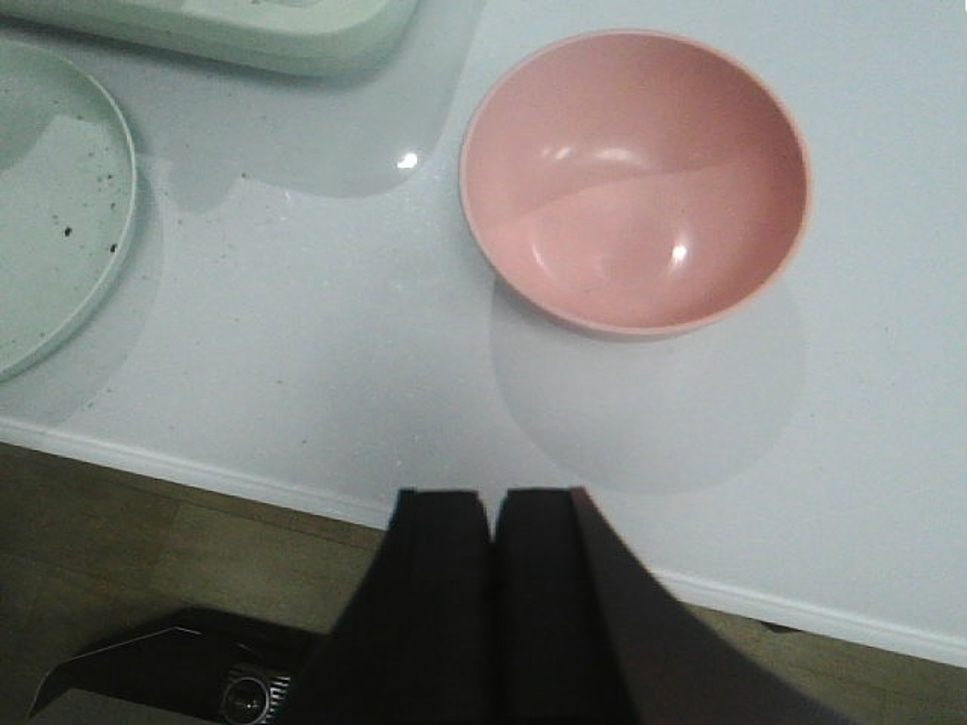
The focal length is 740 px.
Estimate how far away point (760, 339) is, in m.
0.325
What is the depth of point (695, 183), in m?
0.321
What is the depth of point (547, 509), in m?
0.104
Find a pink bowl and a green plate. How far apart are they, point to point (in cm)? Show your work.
Pink bowl: pixel (636, 174), depth ~ 33.5 cm
Green plate: pixel (68, 177), depth ~ 35.5 cm
Offset across the image ~ 26.5 cm
Depth offset = 35.5 - 33.5 = 2.0 cm
Distance = sqrt(offset across the image**2 + depth offset**2) = sqrt(26.5**2 + 2.0**2) = 26.6 cm
